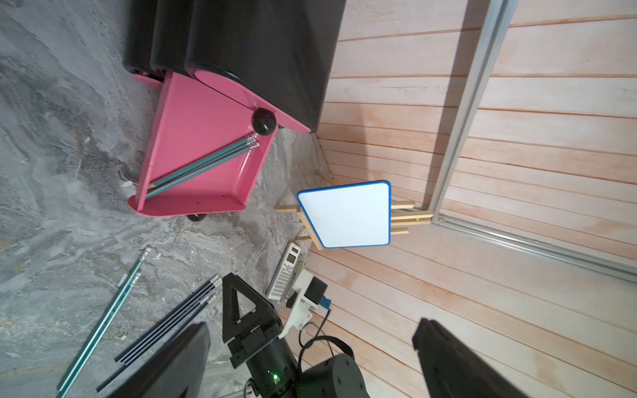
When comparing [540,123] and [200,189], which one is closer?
[200,189]

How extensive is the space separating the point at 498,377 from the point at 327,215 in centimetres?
51.2

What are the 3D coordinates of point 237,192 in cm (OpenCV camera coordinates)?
(-13.8, -1.8, 40.9)

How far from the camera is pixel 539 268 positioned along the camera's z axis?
647mm

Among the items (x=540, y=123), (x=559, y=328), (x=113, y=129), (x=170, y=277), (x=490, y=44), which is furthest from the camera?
(x=559, y=328)

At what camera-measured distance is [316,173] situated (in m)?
0.736

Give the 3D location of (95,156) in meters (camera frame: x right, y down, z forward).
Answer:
(-0.256, -0.053, 0.263)

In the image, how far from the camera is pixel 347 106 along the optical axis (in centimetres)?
58.1

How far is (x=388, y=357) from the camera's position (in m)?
0.673

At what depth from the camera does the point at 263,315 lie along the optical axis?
0.290m

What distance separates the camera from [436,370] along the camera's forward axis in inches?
3.25

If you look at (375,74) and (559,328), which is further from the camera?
(559,328)

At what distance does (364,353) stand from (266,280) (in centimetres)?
37.8

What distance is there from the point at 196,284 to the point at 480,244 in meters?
0.817

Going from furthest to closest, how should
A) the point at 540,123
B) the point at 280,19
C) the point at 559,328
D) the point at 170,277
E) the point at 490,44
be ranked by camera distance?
the point at 559,328, the point at 540,123, the point at 170,277, the point at 490,44, the point at 280,19

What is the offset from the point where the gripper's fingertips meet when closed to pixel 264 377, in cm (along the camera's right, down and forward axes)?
(-5.9, 15.0, 17.9)

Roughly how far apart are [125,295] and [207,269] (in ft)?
0.450

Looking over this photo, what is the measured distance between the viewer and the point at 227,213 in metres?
0.455

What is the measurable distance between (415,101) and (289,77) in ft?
1.167

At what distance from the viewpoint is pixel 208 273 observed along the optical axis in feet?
1.489

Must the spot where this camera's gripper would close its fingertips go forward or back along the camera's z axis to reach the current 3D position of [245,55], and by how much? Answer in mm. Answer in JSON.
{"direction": "forward", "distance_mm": 101}

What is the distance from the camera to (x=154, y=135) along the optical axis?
246mm

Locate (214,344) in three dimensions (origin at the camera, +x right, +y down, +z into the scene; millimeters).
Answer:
(-226, 306, 518)

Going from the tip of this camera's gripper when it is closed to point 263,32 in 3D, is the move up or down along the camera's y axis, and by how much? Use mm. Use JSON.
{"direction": "up", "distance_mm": 199}

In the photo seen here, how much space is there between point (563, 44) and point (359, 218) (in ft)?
1.393

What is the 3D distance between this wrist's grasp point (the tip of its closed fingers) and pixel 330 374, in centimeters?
19.8
